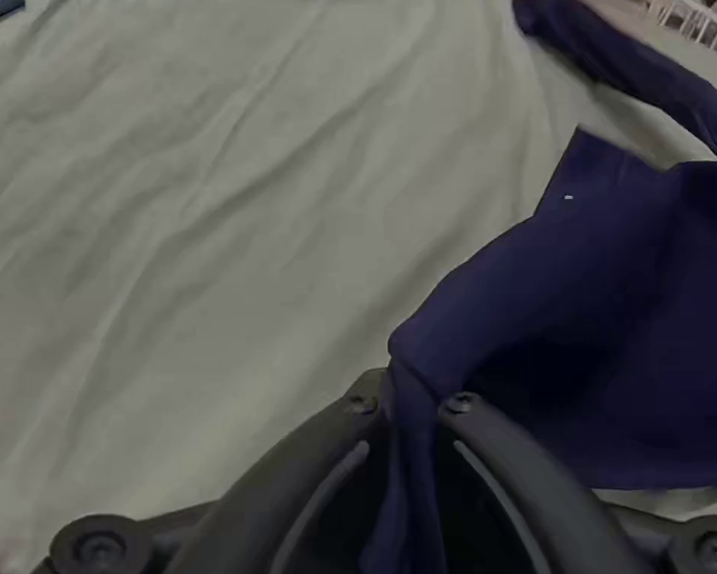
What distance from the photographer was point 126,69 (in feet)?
1.08

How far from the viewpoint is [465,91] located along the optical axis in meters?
0.36

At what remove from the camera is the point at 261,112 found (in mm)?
314

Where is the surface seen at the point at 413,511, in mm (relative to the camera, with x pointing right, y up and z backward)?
(12, -55, -96)

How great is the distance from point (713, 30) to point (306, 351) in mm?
2593

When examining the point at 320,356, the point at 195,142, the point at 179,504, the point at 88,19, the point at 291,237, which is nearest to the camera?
the point at 179,504

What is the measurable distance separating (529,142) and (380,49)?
0.18m

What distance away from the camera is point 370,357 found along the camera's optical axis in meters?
0.22

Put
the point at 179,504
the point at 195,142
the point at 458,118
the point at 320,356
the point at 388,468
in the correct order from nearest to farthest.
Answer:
the point at 388,468 < the point at 179,504 < the point at 320,356 < the point at 195,142 < the point at 458,118

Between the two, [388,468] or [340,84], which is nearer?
[388,468]

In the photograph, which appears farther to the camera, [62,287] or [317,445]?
[62,287]

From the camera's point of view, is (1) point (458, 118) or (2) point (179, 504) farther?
(1) point (458, 118)

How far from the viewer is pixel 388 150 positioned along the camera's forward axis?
0.30m

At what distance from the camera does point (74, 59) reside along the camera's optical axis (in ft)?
1.09

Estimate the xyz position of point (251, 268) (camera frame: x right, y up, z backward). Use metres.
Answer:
(-0.060, 0.009, -0.240)

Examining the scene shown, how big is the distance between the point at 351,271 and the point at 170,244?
10.9 cm

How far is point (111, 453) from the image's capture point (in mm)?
176

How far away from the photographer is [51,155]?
26.7 centimetres

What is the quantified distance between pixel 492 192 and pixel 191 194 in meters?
0.21

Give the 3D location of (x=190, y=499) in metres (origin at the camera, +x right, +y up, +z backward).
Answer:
(-0.076, -0.097, -0.172)

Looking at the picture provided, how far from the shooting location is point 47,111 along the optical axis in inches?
11.43
